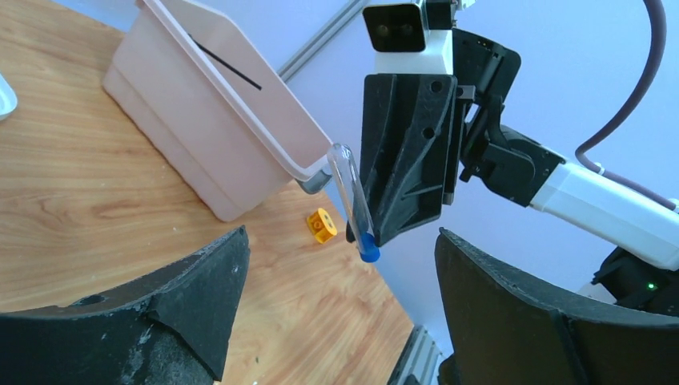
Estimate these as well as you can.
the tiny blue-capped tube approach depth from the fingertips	2.9 centimeters
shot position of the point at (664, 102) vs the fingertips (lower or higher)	higher
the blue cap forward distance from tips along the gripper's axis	2.2 centimeters
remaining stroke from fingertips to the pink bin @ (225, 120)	24.0 centimeters
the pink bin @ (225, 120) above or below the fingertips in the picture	above
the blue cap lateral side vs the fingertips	right
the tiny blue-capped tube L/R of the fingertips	right
